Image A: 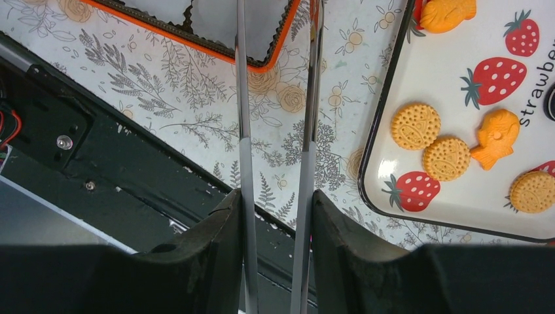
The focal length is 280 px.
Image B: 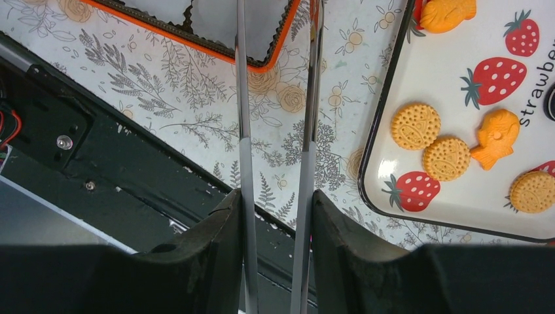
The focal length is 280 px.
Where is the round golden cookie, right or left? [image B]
right
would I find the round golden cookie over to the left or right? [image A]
right
